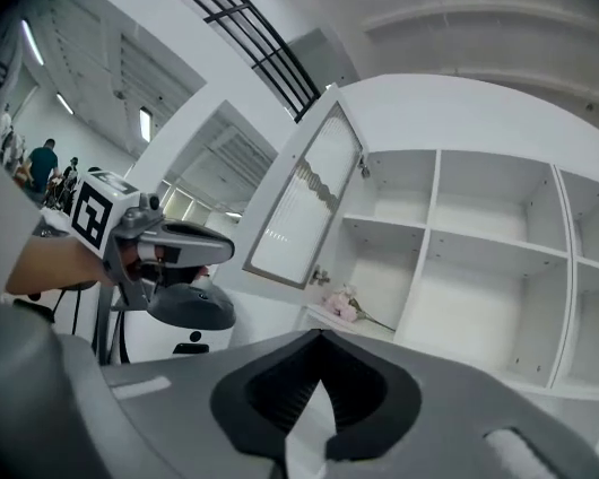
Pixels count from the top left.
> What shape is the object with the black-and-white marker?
A cube
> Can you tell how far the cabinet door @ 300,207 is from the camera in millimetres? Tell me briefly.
Estimated at 415 mm.
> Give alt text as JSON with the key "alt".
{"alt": "Gripper facing a white cabinet with an open glass-paned door and pink flowers on a shelf"}
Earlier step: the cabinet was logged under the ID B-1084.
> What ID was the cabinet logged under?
B-1084
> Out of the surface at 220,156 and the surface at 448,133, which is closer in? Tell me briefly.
the surface at 448,133
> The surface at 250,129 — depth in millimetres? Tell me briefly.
Maybe 1444 mm.
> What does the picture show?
A wrist or gripper camera view of a mostly empty white cabinet with an open glass door and pink flowers inside, with another gripper device held at the left.
